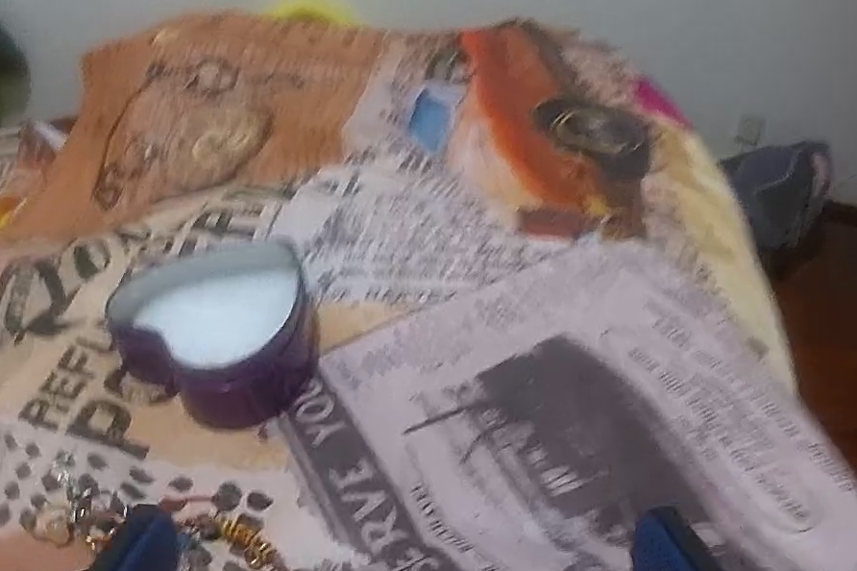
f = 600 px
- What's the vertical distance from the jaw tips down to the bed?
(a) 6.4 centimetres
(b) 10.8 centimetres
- a
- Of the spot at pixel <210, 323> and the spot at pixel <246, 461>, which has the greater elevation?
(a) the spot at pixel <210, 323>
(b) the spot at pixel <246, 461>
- a
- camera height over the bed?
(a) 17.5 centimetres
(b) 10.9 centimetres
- a
